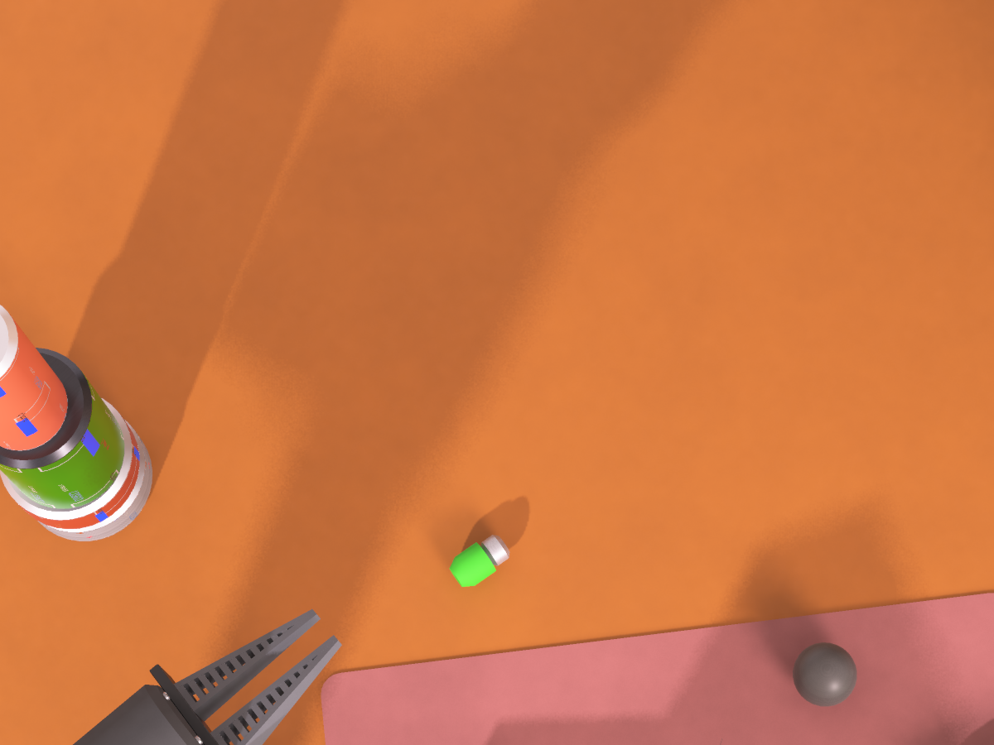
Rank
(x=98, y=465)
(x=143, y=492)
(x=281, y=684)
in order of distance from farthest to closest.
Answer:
(x=143, y=492)
(x=98, y=465)
(x=281, y=684)

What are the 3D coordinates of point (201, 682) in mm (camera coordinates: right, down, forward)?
(-155, 163, 1289)

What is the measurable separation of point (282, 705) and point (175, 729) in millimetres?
59

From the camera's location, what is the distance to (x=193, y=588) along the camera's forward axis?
1583 mm

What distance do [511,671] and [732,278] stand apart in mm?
301

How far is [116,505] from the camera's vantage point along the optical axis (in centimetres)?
155.0

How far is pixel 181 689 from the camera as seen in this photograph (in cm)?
128.2

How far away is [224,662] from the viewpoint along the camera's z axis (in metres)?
1.28

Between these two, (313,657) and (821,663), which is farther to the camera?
(821,663)

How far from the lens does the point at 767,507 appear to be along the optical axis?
158.2cm

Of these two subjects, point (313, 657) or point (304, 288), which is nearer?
point (313, 657)

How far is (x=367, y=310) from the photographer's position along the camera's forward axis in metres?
1.63

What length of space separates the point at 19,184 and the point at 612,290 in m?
0.41

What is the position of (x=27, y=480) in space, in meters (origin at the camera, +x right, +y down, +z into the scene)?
(-0.279, 0.064, 1.457)

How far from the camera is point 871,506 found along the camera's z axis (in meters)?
1.58

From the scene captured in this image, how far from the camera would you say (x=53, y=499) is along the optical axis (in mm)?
1501

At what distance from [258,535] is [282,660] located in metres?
0.08
